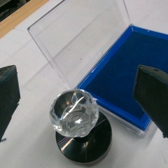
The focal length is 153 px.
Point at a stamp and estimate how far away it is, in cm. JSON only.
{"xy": [74, 113], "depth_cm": 10.1}
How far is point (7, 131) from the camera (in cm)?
18.2
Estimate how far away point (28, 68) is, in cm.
24.0
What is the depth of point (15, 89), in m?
0.10
